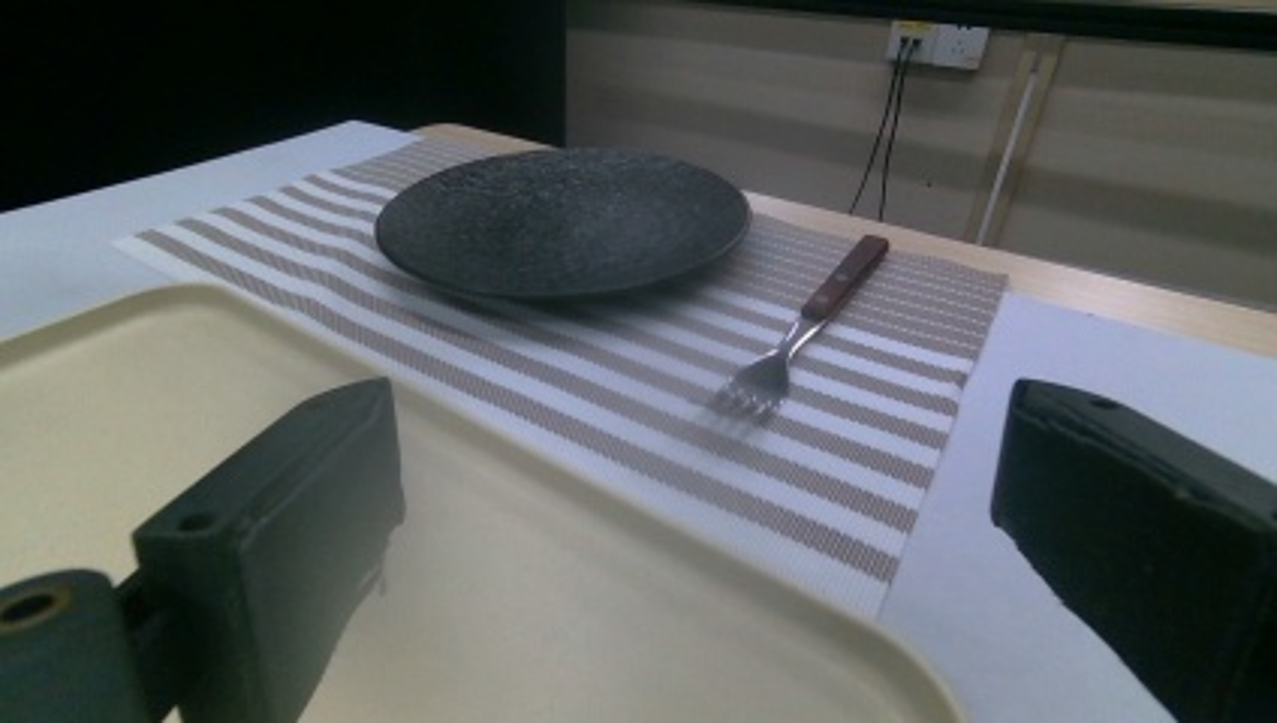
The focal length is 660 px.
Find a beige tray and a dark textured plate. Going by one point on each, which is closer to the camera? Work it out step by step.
Beige tray: at (498, 600), depth ~ 18.4 cm
Dark textured plate: at (561, 221), depth ~ 39.0 cm
Compare the depths: 18.4 < 39.0
Closer to the camera: beige tray
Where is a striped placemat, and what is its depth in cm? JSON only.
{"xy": [874, 438], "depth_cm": 24.4}
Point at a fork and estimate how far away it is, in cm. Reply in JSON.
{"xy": [799, 341], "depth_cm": 29.7}
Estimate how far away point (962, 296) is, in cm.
33.3
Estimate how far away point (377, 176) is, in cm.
47.4
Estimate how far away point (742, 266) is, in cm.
35.9
